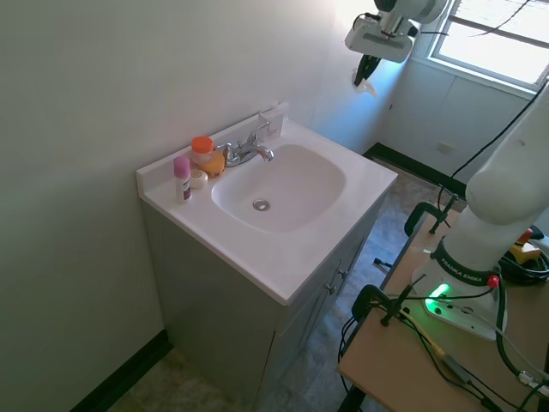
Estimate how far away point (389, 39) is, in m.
0.94
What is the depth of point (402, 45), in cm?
95.9
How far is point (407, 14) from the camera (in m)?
0.79
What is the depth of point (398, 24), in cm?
87.9
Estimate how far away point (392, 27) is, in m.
0.89
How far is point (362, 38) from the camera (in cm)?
91.2
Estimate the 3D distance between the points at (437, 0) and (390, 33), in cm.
15.6
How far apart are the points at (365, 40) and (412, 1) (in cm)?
17.5
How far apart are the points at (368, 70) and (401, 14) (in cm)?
21.4
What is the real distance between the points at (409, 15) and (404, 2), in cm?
4.4
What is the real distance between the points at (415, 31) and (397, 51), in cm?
6.6
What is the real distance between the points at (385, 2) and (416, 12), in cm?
8.4
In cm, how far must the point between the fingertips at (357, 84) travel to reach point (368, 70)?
5.4
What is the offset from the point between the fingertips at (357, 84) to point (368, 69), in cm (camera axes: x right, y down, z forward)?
2.2, -2.9, -4.5
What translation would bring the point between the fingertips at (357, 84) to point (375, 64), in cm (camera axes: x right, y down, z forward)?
4.0, -4.0, -5.1
